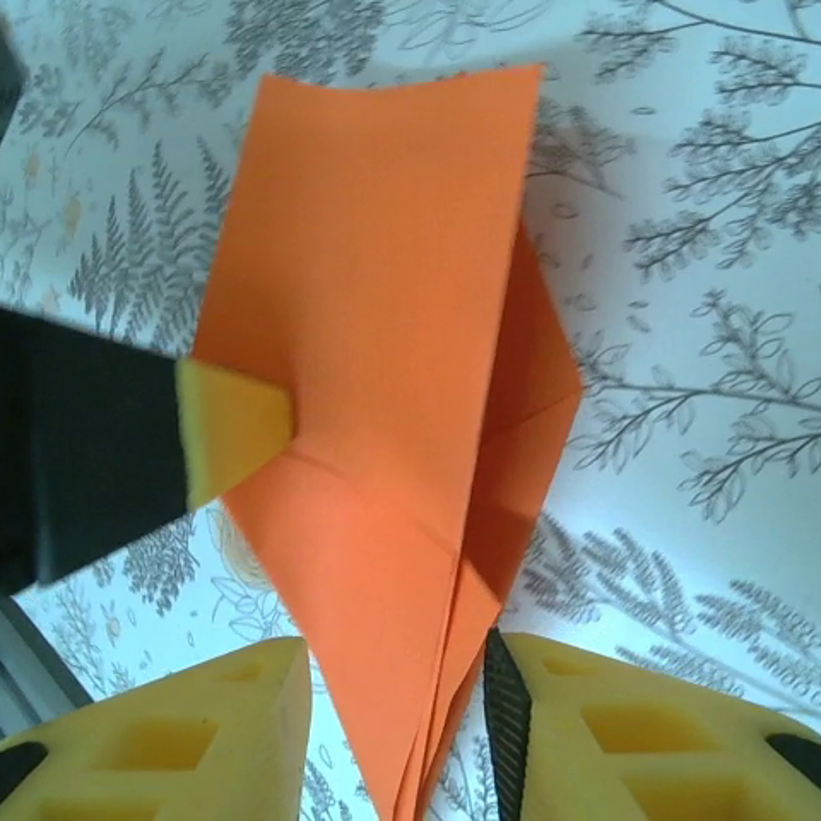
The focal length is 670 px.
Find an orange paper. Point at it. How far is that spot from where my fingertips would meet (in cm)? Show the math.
Where the fingertips would meet: at (401, 664), depth ≈ 9.3 cm
Orange paper: at (375, 289), depth ≈ 16.4 cm
Forward = object depth − fingertip depth = 16.4 − 9.3 = 7.1 cm
Right of the fingertips ≈ -0.6 cm
Down from the fingertips ≈ -6.5 cm
Straight-line distance = √(forward² + right² + down²) = √(7.1² + (-0.6)² + (-6.5)²) = 9.6 cm
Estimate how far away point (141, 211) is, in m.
0.28
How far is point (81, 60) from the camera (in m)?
0.32
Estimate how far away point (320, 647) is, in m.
0.18
